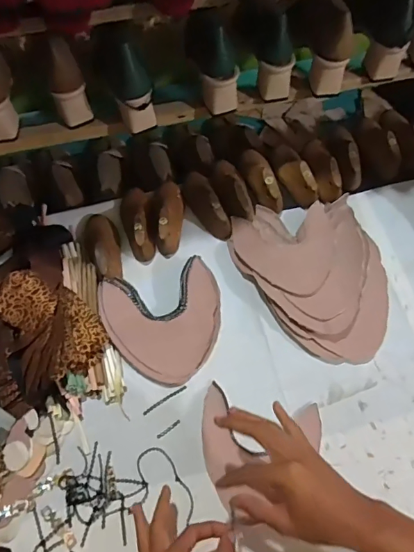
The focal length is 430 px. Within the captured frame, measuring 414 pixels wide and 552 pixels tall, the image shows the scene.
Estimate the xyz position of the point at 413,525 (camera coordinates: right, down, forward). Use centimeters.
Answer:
(18.9, 22.8, 39.4)

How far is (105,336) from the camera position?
2.047 feet

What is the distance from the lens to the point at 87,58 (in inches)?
29.05

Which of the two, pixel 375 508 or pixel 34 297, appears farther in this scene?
pixel 34 297

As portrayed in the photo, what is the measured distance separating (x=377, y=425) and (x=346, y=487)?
0.200 m

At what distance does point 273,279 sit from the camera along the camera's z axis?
0.668 metres

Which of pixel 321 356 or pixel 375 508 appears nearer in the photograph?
pixel 375 508

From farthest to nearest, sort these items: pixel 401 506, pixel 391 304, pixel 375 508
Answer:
pixel 391 304
pixel 401 506
pixel 375 508

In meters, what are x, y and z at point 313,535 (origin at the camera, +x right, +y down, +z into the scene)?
(0.100, 0.242, 0.403)

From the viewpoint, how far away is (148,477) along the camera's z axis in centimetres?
57.6

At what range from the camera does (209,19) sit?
1.929 feet

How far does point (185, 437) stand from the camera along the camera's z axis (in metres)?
0.599

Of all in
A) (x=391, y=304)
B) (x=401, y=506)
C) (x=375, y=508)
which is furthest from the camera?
(x=391, y=304)

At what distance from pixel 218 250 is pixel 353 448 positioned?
14.01 inches

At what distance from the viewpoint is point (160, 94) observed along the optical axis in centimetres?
102.9

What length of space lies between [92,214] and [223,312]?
11.08 inches

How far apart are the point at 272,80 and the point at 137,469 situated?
0.608 metres

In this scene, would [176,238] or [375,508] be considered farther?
[176,238]

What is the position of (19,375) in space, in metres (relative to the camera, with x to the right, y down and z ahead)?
(-0.256, 0.135, 0.589)

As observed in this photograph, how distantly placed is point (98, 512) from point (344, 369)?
15.33 inches

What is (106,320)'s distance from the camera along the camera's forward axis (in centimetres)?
62.3

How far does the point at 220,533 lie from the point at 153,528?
0.240ft

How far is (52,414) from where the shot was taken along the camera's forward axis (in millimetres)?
604
